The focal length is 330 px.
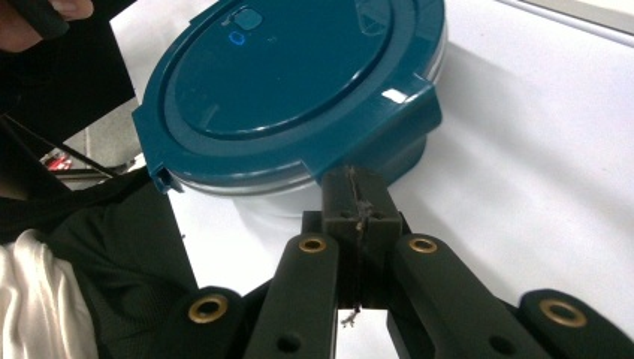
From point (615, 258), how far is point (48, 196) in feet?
1.810

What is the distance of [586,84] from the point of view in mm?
159

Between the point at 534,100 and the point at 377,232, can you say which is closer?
the point at 377,232

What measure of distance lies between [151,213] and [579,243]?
0.317 meters

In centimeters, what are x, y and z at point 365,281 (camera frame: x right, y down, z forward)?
(1.2, 2.5, 7.8)

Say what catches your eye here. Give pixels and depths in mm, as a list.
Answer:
- lid latch [396,112]: 89 mm

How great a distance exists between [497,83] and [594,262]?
101 mm

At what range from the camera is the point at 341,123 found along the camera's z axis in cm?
9.5

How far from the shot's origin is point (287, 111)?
0.106 meters

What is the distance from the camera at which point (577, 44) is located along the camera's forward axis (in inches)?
6.75

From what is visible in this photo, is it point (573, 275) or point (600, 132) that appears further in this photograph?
point (600, 132)

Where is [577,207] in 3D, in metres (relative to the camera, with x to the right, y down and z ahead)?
(0.108, 0.012, 0.133)

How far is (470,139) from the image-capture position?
0.166 m

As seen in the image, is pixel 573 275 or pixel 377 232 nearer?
pixel 377 232

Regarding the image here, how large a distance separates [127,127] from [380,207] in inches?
67.39

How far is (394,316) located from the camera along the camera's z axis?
0.246ft

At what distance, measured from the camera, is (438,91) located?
188 millimetres

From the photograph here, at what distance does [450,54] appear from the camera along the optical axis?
19.9 centimetres
